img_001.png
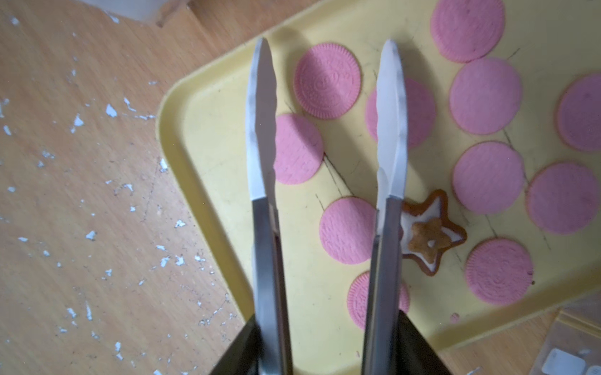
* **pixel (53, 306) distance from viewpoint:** 202 mm
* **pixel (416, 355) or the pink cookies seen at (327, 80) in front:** Pixel (416, 355)
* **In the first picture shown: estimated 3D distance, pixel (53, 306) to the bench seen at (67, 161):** 106 mm
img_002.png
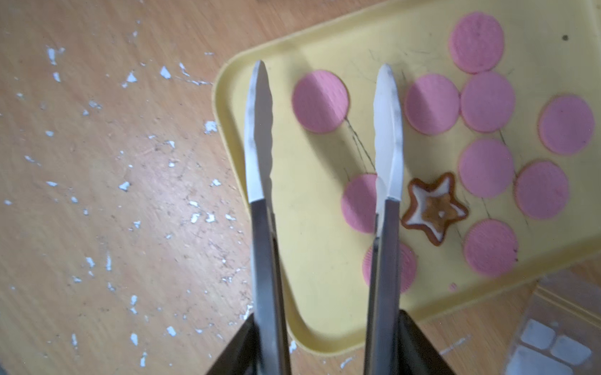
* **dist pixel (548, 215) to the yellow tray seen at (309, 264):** 195 mm
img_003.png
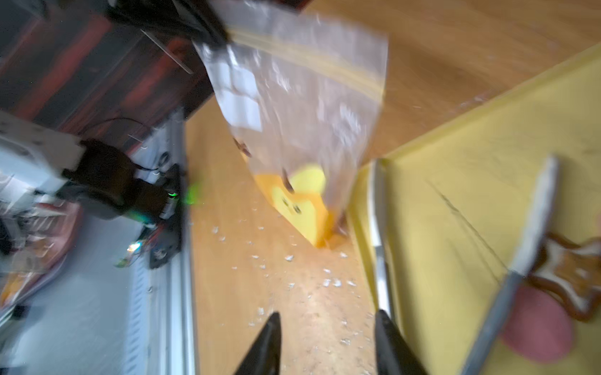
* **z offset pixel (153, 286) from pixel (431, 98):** 136 mm
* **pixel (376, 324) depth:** 88 mm
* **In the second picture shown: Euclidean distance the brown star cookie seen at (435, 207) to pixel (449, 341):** 109 mm
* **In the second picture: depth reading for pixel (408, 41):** 178 mm
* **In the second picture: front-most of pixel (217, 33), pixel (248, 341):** Pixel (248, 341)
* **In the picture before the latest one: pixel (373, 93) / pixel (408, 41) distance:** 45 mm
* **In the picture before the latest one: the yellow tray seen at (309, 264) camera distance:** 189 mm
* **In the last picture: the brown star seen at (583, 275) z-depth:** 132 mm
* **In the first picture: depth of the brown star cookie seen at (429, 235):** 138 mm
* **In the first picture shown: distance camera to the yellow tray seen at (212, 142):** 168 mm
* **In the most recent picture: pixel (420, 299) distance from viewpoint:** 186 mm
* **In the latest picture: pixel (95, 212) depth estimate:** 385 mm
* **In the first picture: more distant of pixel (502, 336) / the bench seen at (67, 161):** The bench seen at (67, 161)
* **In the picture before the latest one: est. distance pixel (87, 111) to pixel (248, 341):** 210 mm
